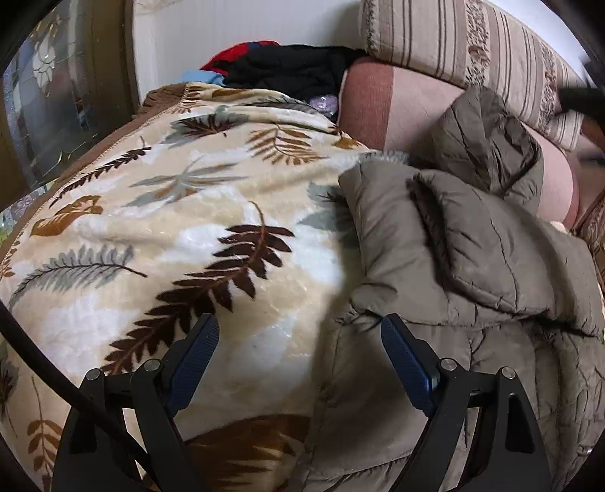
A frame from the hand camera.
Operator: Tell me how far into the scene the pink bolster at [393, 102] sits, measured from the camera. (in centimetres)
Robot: The depth is 37.0cm.
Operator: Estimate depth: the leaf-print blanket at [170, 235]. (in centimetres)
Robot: That's 18.4cm.
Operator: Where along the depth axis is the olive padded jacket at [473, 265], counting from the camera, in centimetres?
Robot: 12.3cm, roughly.
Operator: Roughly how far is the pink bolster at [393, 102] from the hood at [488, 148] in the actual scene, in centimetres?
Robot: Roughly 21.2cm.
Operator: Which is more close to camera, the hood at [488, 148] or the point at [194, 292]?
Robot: The point at [194, 292] is the nearer one.
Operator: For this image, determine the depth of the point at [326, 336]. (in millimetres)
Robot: The camera is 158mm from the point at [326, 336].
